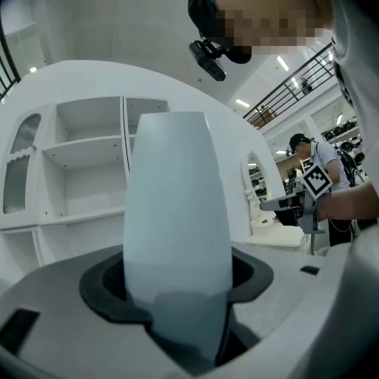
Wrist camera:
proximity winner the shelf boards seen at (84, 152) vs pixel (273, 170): The shelf boards seen at (84, 152)
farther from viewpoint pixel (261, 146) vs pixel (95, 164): Pixel (261, 146)
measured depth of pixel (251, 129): 1.64 m
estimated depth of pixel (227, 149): 1.13 m
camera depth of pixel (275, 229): 0.93 m
